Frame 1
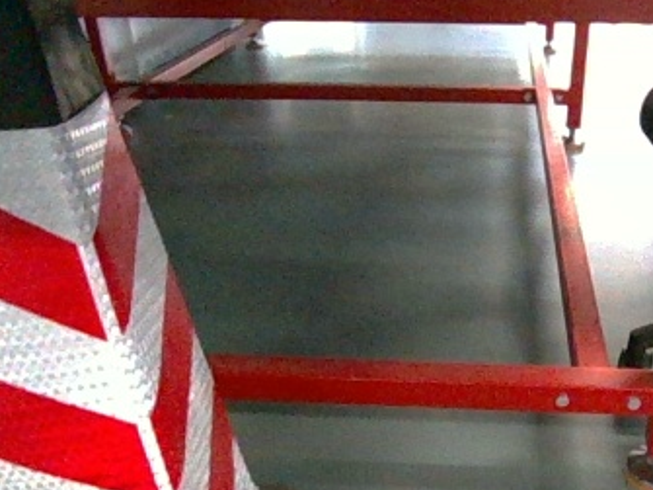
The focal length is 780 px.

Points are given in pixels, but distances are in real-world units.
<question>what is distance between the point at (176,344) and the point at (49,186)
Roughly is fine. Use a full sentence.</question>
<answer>The estimated distance from the point at (49,186) to the point at (176,344) is 7 inches.</answer>
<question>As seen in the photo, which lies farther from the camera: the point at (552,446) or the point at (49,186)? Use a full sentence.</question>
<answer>Between the point at (552,446) and the point at (49,186), the object deeper in the scene is the point at (552,446).</answer>
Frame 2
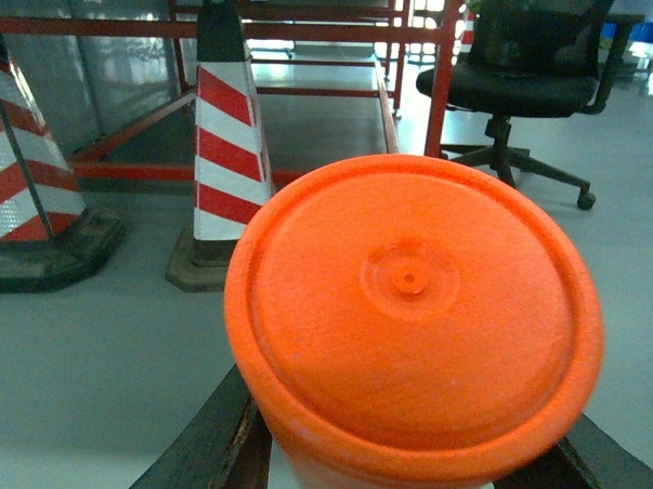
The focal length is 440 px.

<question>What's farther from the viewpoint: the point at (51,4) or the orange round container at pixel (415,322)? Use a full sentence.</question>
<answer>Of the point at (51,4) and the orange round container at pixel (415,322), the more distant from the viewpoint is the point at (51,4).</answer>
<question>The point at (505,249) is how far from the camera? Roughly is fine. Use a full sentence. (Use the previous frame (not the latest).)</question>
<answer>Measured from the camera, the point at (505,249) is 59 inches away.</answer>
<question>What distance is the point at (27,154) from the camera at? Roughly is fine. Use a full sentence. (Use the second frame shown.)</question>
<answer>Along the camera's viewing axis, the point at (27,154) is 41 inches out.</answer>
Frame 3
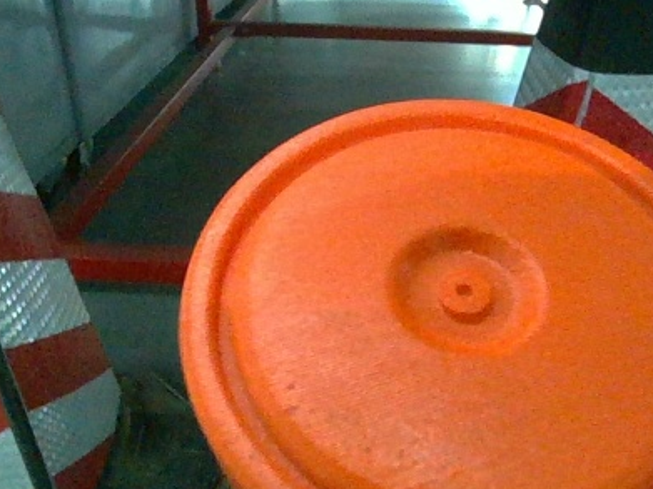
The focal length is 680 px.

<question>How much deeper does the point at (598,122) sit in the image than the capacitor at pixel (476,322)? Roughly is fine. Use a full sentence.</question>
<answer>How much farther the point at (598,122) is than the capacitor at pixel (476,322) from the camera: 16 inches.</answer>
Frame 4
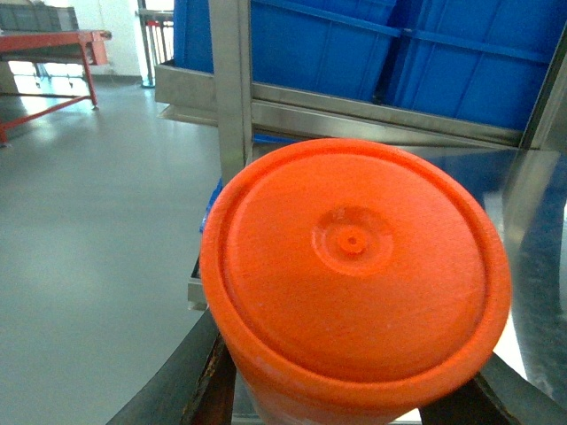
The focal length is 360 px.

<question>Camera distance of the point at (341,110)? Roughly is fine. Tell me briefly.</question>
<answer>The depth of the point at (341,110) is 29 inches.</answer>
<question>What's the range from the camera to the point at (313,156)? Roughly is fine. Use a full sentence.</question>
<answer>The z-distance from the camera to the point at (313,156) is 3 inches.</answer>
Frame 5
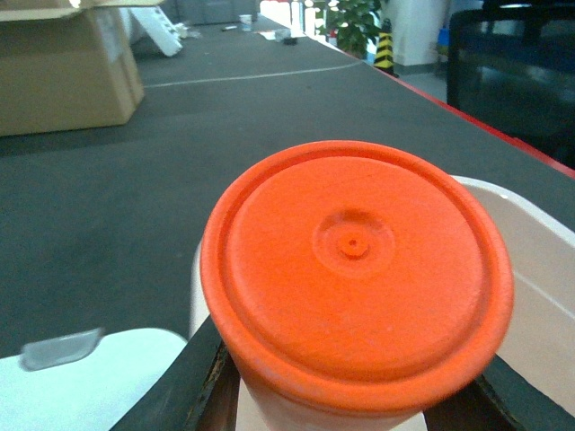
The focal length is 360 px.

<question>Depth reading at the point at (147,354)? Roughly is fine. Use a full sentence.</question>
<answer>Along the camera's viewing axis, the point at (147,354) is 13 inches out.</answer>
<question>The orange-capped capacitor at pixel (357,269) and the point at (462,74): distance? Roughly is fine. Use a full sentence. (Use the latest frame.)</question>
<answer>The estimated distance from the point at (462,74) to the orange-capped capacitor at pixel (357,269) is 53 inches.</answer>
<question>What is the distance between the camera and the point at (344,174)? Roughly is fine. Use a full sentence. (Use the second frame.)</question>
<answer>The camera sees the point at (344,174) at a depth of 3 inches.</answer>
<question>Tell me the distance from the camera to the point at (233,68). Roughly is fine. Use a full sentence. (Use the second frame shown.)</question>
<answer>The camera is separated from the point at (233,68) by 38 inches.</answer>
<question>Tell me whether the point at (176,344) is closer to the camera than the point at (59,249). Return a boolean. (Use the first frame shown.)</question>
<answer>False</answer>
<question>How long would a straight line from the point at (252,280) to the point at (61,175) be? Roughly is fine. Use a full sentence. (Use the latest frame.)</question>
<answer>Taking depth into account, the point at (252,280) and the point at (61,175) are 29 inches apart.</answer>
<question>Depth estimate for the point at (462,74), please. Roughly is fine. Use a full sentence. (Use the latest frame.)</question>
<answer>The point at (462,74) has a depth from the camera of 47 inches.</answer>
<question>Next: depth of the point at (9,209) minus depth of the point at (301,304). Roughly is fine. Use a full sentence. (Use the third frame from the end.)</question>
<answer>Relative to the point at (301,304), the point at (9,209) is further back by 19 inches.</answer>
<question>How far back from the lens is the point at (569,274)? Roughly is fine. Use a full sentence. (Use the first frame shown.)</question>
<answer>Measured from the camera, the point at (569,274) is 43 inches away.</answer>
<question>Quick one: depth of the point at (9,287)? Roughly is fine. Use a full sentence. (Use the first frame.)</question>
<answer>The point at (9,287) has a depth from the camera of 21 inches.</answer>
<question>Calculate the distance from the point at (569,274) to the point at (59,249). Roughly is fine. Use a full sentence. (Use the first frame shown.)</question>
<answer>The estimated distance from the point at (59,249) to the point at (569,274) is 30 inches.</answer>
